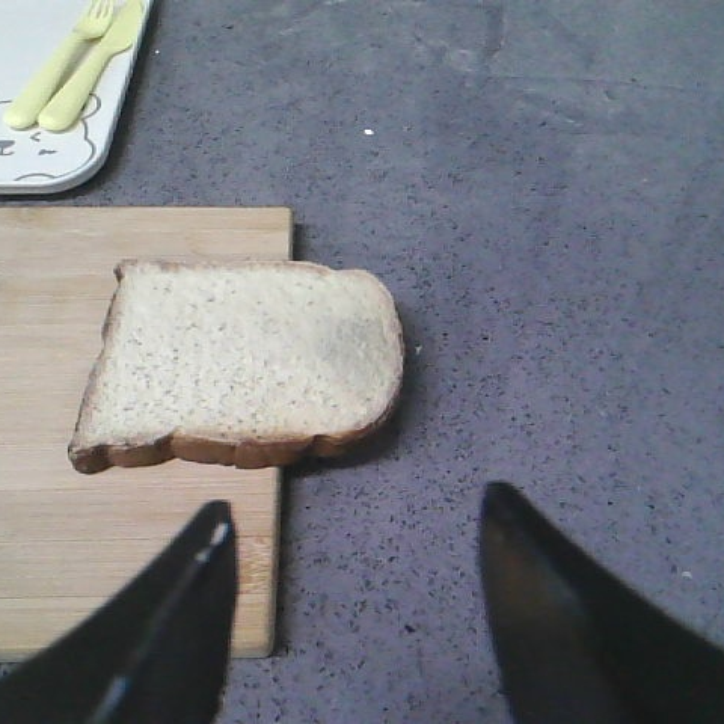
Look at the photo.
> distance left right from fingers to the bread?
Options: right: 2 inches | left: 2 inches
left: 2 inches
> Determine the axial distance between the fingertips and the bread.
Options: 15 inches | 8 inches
8 inches
